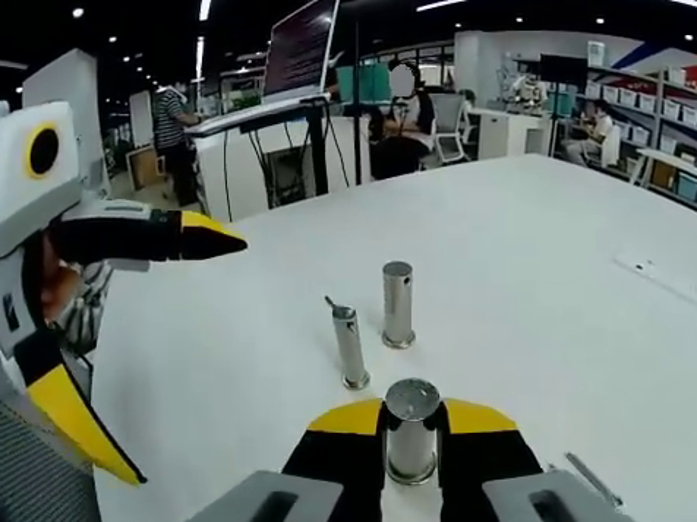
Of the grey cylindrical metal pin at (x=412, y=435) and the spot at pixel (x=428, y=313), which lies nearer to the camera?
1. the spot at pixel (x=428, y=313)
2. the grey cylindrical metal pin at (x=412, y=435)
Answer:
2. the grey cylindrical metal pin at (x=412, y=435)
Is the spot at pixel (x=353, y=395) further back in the scene than the loose cotter pin at (x=593, y=481)?
1. Yes
2. No
Answer:
1. Yes
From the camera's viewpoint, is the spot at pixel (x=457, y=38) closer in than the spot at pixel (x=498, y=261)?
1. No
2. Yes
Answer:
1. No
Is the spot at pixel (x=337, y=78) nearer the camera than the spot at pixel (x=277, y=164), or is it the reverse?
1. the spot at pixel (x=337, y=78)
2. the spot at pixel (x=277, y=164)
Answer:
1. the spot at pixel (x=337, y=78)
